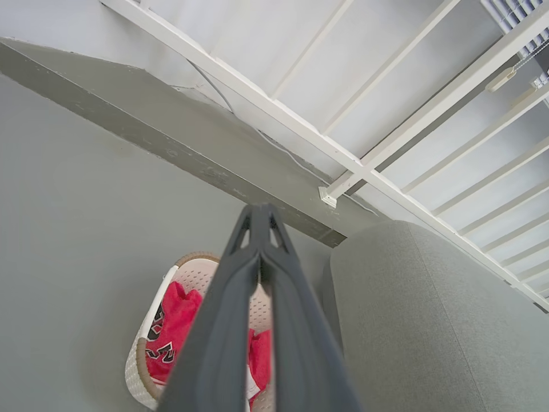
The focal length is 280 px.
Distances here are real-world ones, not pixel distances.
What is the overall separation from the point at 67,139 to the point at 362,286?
2.409 ft

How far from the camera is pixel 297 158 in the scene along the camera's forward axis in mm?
1116

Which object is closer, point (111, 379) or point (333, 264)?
point (111, 379)

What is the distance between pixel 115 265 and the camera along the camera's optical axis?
0.498 m

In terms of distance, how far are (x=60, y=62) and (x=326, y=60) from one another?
783 mm

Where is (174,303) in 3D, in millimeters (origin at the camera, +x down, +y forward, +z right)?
(159, 445, -162)

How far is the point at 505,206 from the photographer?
3.624 feet

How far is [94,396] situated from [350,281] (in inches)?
20.88

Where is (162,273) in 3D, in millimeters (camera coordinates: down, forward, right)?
(137, 551, -225)

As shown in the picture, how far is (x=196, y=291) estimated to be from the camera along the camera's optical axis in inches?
19.09

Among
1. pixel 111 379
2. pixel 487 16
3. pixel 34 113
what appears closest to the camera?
pixel 111 379

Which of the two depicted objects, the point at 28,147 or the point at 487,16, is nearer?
the point at 28,147

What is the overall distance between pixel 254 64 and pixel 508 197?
3.645ft

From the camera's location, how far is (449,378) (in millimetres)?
444

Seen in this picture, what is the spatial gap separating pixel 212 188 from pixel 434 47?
2.774ft

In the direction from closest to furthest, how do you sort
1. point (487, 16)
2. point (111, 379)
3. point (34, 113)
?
point (111, 379) < point (34, 113) < point (487, 16)

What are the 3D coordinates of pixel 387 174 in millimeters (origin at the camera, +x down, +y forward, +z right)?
(-133, 1202, 468)

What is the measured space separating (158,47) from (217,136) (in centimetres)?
31.1

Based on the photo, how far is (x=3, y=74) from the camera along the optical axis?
55.4 cm

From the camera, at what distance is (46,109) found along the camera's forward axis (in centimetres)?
58.3

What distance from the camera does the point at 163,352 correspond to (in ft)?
1.330

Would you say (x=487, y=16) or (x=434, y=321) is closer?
(x=434, y=321)

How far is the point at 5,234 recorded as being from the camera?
0.406 meters
